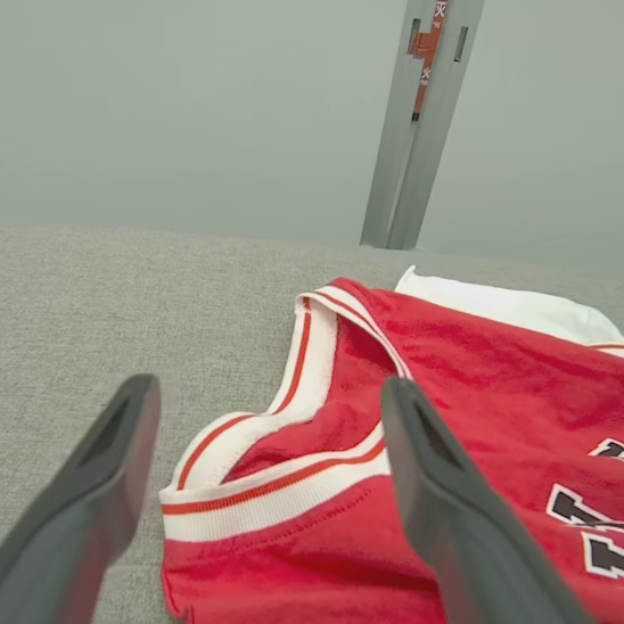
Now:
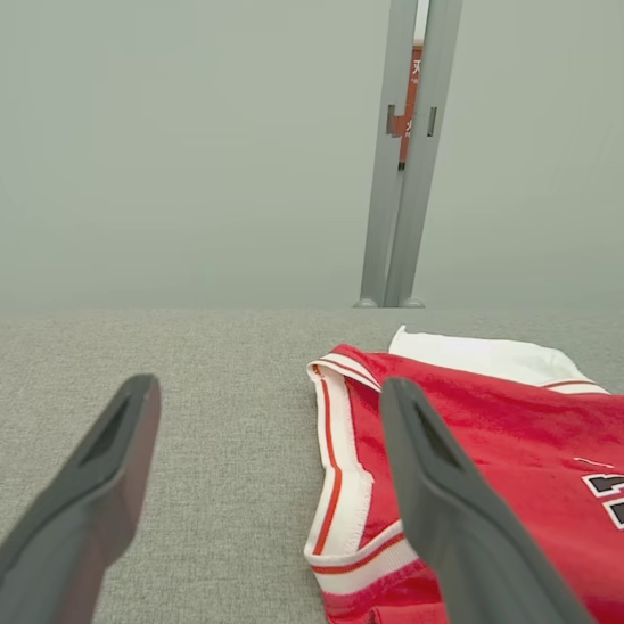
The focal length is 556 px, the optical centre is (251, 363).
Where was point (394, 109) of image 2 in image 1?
[419, 25]
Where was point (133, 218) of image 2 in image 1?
[113, 128]
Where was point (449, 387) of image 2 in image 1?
[465, 333]
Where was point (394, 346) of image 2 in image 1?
[401, 286]
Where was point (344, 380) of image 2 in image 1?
[335, 318]
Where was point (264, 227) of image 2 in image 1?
[261, 151]
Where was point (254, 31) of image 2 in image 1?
out of view
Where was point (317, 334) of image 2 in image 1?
[309, 268]
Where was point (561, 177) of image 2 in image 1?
[597, 123]
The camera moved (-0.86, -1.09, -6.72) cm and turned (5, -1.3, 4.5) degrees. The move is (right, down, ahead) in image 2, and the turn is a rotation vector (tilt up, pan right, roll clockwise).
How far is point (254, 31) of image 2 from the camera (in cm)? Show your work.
Same point in image 1: out of view, so can't triangulate
Depth by eye ≈ 62.9 cm
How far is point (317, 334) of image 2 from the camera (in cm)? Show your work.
Same point in image 1: (309, 268)
Lens distortion: small
Corrected for the turn = (309, 268) rotated by (-5, 1.3, -4.5) degrees = (315, 312)
Shift in y = 312 - 334 = -22 px
Pixels from centre = 312 - 363 = -51 px
Depth = (focal length * move down - pixels from centre * move ahead) / shift = (556 * (-1.09) - (-51) * (-6.72)) / (-22) = (-606.04 - 342.72) / (-22) = -948.76 / (-22) = 43.1 cm
